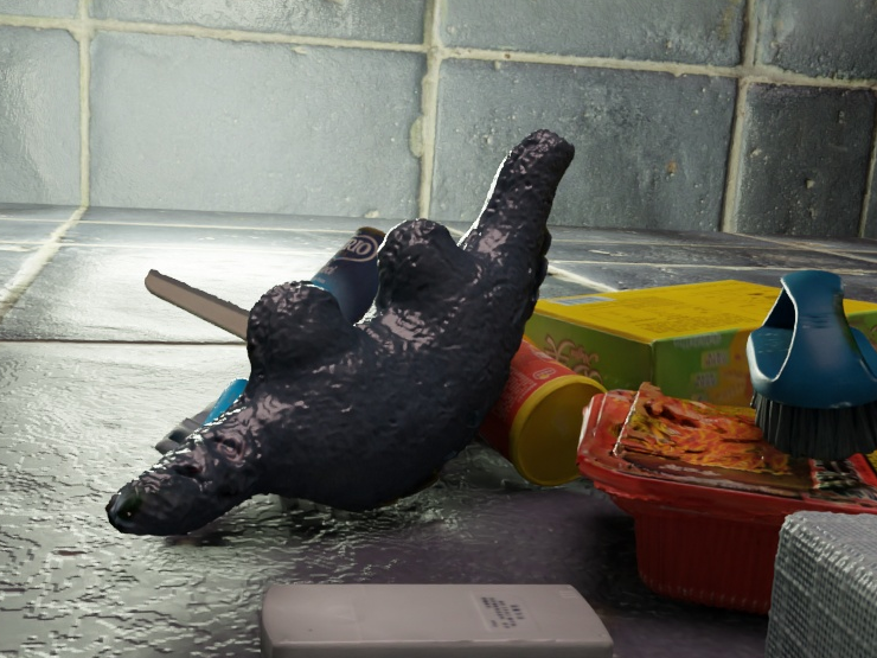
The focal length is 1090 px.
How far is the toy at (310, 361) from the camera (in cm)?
59.4
